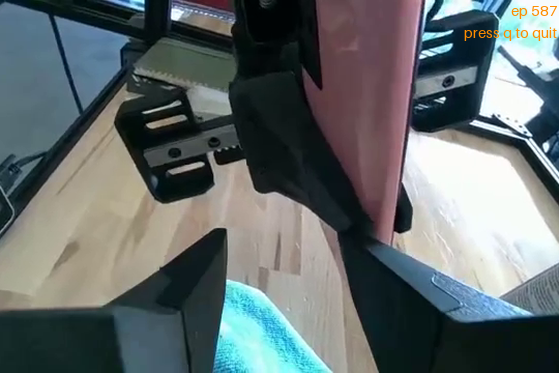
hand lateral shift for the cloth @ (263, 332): 1.1 cm to the left
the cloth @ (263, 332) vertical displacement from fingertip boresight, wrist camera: 16.0 cm down
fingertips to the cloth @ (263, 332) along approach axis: 12.9 cm
